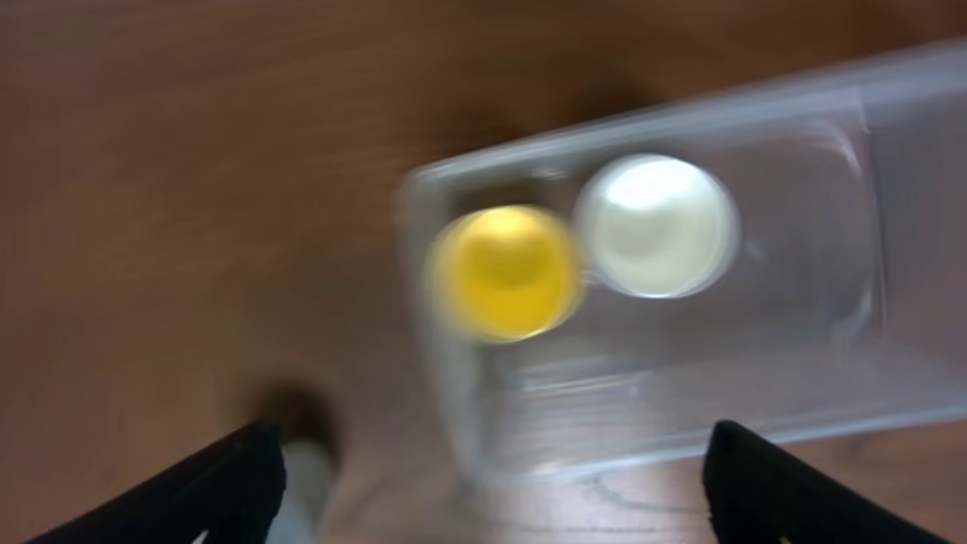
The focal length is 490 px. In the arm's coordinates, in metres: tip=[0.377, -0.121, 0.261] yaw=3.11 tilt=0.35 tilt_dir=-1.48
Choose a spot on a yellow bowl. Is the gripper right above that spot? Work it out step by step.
Yellow bowl: pixel (505, 274)
Spot straight below the gripper: (500, 297)
Error right in the picture ~ 0.003 m
Error up in the picture ~ 0.013 m
Picture right, in the arm's axes = (cos(yaw), sin(yaw)) = (cos(3.11), sin(3.11)) = (-1.000, 0.032)
Picture up, in the arm's axes = (-sin(yaw), cos(yaw)) = (-0.032, -1.000)
Move = error right * picture right + error up * picture up = 0.003 * (-1.000, 0.032) + 0.013 * (-0.032, -1.000) = (-0.003, -0.013) m
New position = tip + move = (0.377, -0.121) + (-0.003, -0.013) = (0.374, -0.134) m
Distance to move = sqrt((-0.003)**2 + (-0.013)**2) = 0.013 m
Lined up (within 0.02 m)? 0.013 < 0.02, so yes
